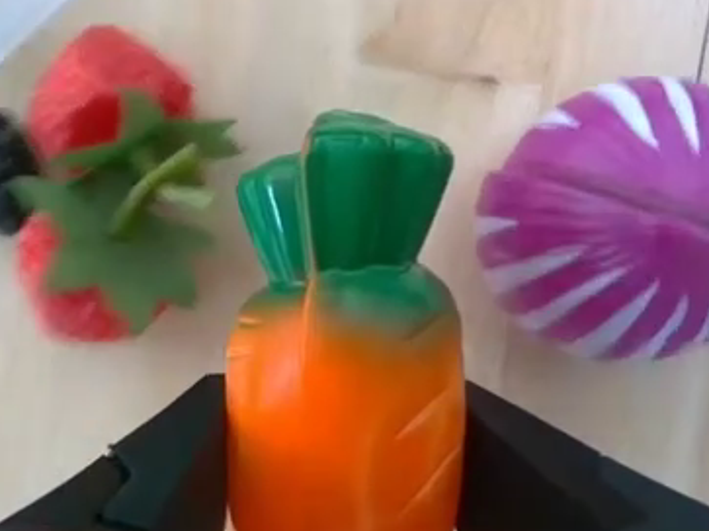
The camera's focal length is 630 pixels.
Q1. Find the depth of the spot at pixel (575, 487). Give it in mm.
A1. 70 mm or so.

Q2. How far does the spot at pixel (276, 504) lie from the point of view of this shot? Give it in mm.
A2. 81 mm, roughly.

Q3. Under 71 mm from the camera, the spot at pixel (73, 32)? Write 1 for yes and 0 for no.
A3. 0

Q4. How far away from the viewer does the spot at pixel (354, 12) sit? Give it in mm.
A4. It's roughly 153 mm from the lens.

Q5. So how far away from us is the spot at pixel (321, 82) in this picture? Give it in mm.
A5. Somewhere near 149 mm.

Q6. How far from the camera would you say the spot at pixel (536, 393) is? Give it in mm.
A6. Its depth is about 151 mm.

